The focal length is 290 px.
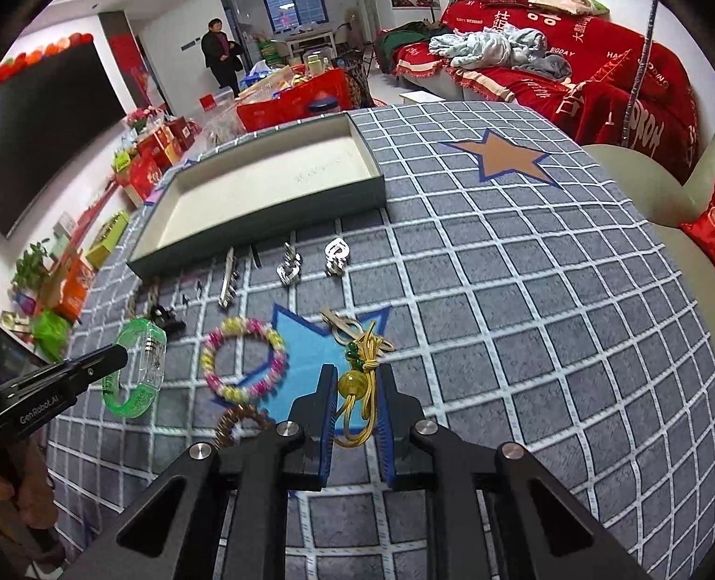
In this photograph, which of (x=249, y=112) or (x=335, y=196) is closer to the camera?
(x=335, y=196)

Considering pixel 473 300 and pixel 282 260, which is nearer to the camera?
pixel 473 300

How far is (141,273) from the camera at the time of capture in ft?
0.839

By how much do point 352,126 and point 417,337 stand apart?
30.7 centimetres

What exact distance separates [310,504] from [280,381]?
0.083 m

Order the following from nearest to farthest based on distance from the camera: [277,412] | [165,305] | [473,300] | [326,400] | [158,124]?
[326,400] → [277,412] → [473,300] → [165,305] → [158,124]

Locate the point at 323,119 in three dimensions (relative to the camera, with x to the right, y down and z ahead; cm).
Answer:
(-4.8, -24.9, 36.5)

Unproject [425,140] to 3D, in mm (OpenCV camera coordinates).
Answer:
(91, -202, 342)

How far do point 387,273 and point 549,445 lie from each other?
167 millimetres

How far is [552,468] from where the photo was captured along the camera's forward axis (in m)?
0.114

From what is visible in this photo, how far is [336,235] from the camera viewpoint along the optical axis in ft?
0.820

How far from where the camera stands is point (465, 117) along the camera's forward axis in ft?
1.265

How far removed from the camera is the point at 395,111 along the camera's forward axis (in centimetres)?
42.5

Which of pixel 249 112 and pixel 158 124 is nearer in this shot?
pixel 249 112

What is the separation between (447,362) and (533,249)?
0.421 feet

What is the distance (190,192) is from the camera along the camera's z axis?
378 mm

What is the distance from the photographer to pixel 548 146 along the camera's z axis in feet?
1.029

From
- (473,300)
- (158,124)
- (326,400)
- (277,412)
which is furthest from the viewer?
(158,124)

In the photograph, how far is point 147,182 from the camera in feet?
5.704

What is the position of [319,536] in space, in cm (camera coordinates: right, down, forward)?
(-2.1, 13.8, 11.5)

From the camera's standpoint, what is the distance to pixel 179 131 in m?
2.128

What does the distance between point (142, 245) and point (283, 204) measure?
0.204 m

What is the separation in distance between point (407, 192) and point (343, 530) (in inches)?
11.24
